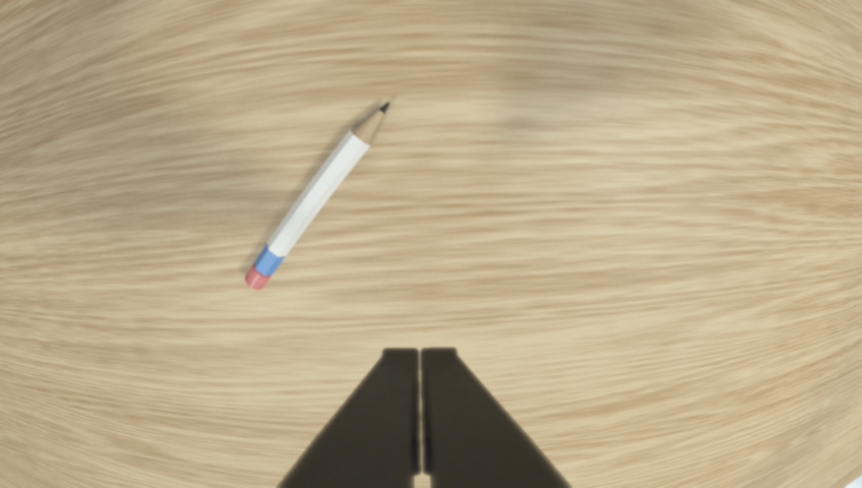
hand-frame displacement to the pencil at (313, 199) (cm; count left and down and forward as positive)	[3.9, -2.4, 7.0]
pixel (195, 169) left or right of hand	left
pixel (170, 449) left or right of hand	left
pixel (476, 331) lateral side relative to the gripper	right
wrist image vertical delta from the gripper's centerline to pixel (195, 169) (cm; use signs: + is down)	-3.7
